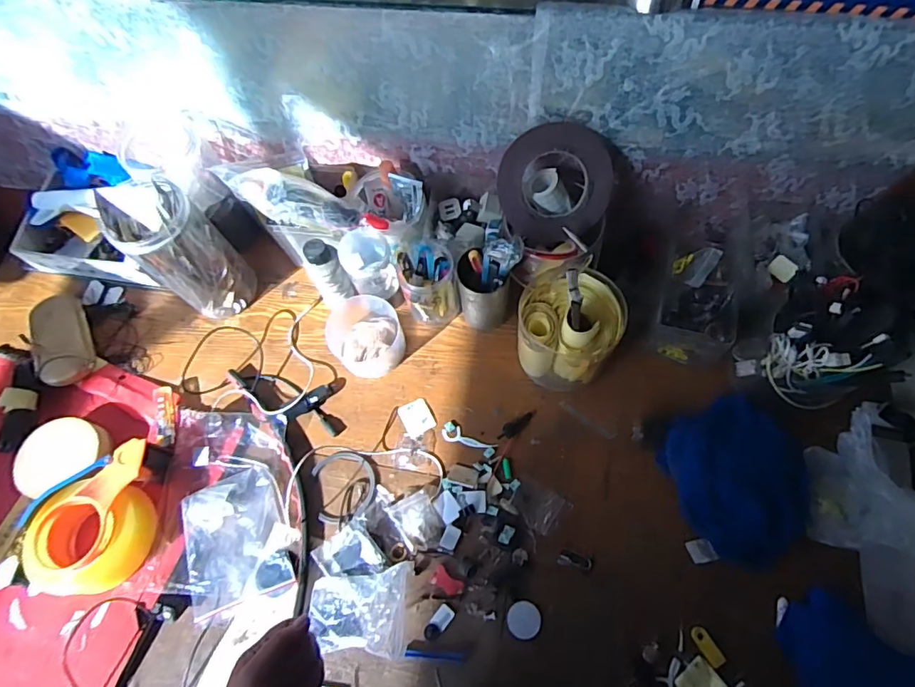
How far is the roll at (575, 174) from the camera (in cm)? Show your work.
Edges: (554, 122), (554, 247)
Actual size ≈ 15.4 cm
Size in the image = 247 - 122 = 125 px
Focal length ≈ 520 px
Depth = focal length · actual size / size in the image = 520 · 15.4 / 125 = 64.1 cm
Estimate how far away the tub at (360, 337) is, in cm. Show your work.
Edges: (365, 294), (365, 378)
Actual size ≈ 11.4 cm
Size in the image = 378 - 294 = 84 px
Depth = focal length · actual size / size in the image = 520 · 11.4 / 84 = 70.6 cm
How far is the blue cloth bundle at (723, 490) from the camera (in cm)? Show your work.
Edges: (704, 407), (775, 562)
Actual size ≈ 19.9 cm
Size in the image = √((775 - 704)² + (562 - 407)²) = 170 px
Depth = focal length · actual size / size in the image = 520 · 19.9 / 170 = 60.9 cm
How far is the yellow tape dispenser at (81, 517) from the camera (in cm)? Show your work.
Edges: (145, 439), (31, 593)
Actual size ≈ 22.2 cm
Size in the image = √((145 - 31)² + (593 - 439)²) = 192 px
Depth = focal length · actual size / size in the image = 520 · 22.2 / 192 = 60.1 cm
